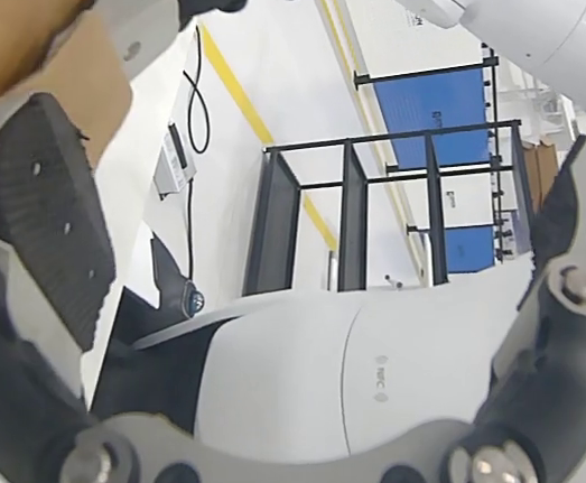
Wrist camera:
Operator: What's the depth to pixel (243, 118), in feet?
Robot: Judging by eye, pixel (243, 118) is 7.3 ft from the camera.
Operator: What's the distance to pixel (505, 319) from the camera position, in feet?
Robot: From where the picture was taken, pixel (505, 319) is about 1.5 ft away.
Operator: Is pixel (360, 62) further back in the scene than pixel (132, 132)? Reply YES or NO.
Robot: YES
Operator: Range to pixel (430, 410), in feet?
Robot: Pixel (430, 410) has a depth from the camera of 1.6 ft.
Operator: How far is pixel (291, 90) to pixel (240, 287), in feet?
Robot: The real-world distance between pixel (291, 90) and pixel (240, 287) is approximately 3.8 ft.
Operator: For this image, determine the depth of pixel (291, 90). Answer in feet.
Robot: The depth at pixel (291, 90) is 9.0 ft.
